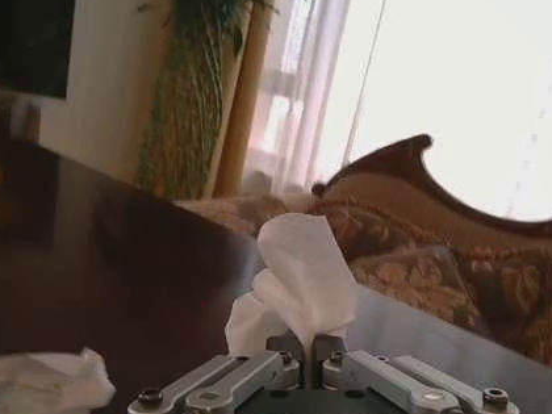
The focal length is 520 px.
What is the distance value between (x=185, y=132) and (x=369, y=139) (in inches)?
33.02

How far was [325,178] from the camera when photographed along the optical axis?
2536mm

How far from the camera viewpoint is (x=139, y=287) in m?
0.366

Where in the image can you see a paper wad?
(292, 277)

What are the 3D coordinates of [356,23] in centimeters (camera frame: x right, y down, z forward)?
(37.4, -84.8, 240.0)

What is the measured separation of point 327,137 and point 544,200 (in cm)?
100.4

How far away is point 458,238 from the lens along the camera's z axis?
1512mm

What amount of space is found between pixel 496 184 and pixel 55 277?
2046 mm

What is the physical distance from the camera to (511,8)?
6.646ft

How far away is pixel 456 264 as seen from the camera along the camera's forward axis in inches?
53.69

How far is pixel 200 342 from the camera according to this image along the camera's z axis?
314 millimetres

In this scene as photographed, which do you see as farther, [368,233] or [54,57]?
[54,57]

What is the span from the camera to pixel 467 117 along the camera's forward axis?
2145 mm

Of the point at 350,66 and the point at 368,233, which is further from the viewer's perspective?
the point at 350,66

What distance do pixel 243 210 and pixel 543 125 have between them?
128.1cm

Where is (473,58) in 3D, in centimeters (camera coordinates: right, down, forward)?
(81.1, -60.8, 211.8)

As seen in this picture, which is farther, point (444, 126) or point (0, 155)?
point (444, 126)

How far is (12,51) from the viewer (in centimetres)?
213.3
